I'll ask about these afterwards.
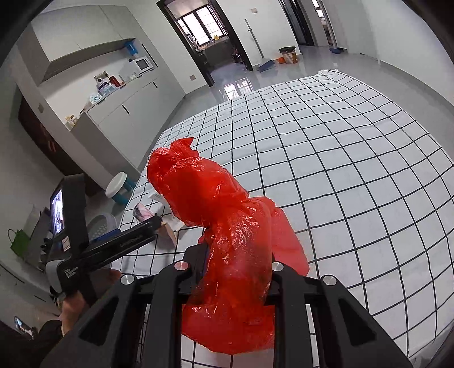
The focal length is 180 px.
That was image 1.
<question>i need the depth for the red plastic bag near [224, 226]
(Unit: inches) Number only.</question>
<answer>4</answer>
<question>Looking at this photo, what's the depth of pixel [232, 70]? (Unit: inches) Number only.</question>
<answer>116</answer>
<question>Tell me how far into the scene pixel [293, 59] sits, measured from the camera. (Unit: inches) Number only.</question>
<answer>75</answer>
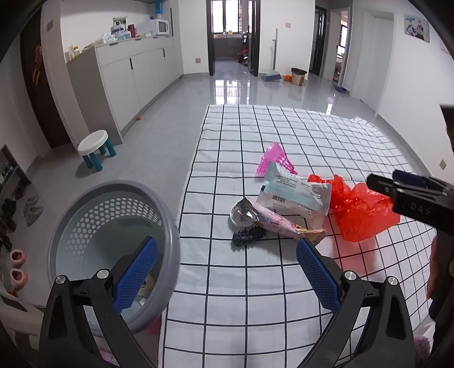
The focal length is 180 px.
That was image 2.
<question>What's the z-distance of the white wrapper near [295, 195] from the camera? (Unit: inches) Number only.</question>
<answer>9</answer>
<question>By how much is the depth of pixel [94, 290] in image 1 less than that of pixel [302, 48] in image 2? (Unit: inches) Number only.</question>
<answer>72</answer>
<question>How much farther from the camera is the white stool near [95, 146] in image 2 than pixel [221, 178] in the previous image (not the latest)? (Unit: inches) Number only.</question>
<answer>30</answer>
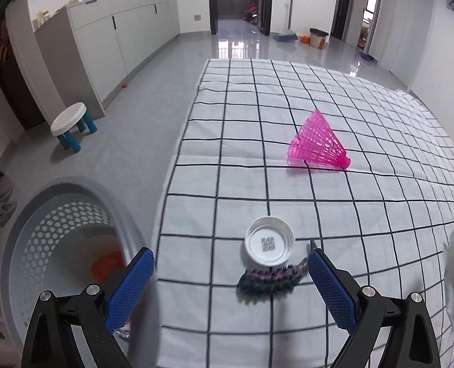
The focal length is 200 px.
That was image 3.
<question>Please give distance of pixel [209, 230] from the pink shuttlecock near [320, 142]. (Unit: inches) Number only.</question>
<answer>5</answer>
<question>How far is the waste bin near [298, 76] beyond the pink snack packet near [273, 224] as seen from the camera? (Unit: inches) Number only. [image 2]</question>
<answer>75</answer>
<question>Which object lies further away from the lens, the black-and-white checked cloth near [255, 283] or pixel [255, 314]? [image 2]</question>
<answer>black-and-white checked cloth near [255, 283]</answer>
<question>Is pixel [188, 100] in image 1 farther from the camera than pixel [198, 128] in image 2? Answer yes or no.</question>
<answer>Yes.</answer>
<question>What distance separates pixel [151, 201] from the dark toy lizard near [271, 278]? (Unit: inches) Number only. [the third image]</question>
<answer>26</answer>
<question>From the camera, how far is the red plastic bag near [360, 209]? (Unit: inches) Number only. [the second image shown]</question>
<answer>7</answer>
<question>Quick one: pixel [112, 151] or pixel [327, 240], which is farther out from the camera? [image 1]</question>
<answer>pixel [112, 151]</answer>
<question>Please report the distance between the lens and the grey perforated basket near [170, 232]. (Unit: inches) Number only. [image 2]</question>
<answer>8</answer>
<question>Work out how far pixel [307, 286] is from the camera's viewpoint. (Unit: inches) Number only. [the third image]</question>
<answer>5</answer>
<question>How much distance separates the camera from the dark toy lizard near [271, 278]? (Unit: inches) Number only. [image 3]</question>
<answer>5</answer>
